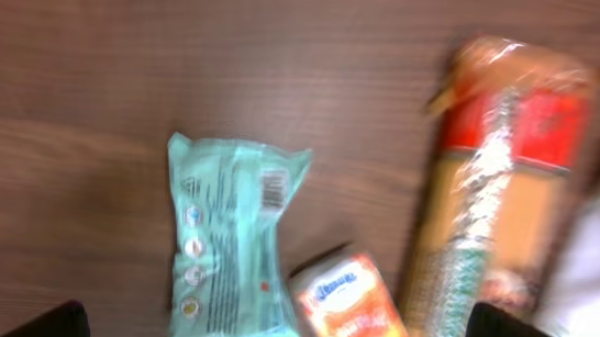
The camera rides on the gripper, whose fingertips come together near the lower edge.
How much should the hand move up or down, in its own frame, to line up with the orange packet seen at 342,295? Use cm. down: 8.0
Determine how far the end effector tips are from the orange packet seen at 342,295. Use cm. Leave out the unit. 13.5
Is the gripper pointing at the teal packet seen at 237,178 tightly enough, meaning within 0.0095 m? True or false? false
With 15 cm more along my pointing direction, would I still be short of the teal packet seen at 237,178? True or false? false
